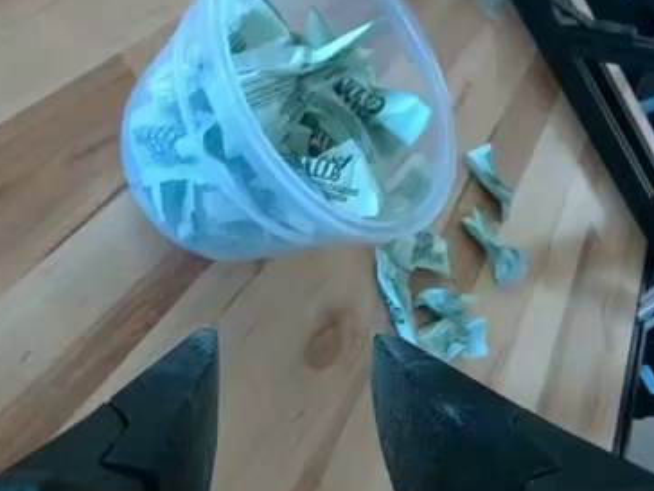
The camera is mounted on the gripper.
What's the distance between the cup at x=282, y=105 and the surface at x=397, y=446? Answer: 11.0 centimeters.
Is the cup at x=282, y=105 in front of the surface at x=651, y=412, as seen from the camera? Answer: Yep.
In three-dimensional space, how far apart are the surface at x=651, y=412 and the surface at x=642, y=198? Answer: 27.2 centimeters.
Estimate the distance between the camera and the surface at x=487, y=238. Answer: 38.1 centimeters.
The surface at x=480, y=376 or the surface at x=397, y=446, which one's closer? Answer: The surface at x=397, y=446.
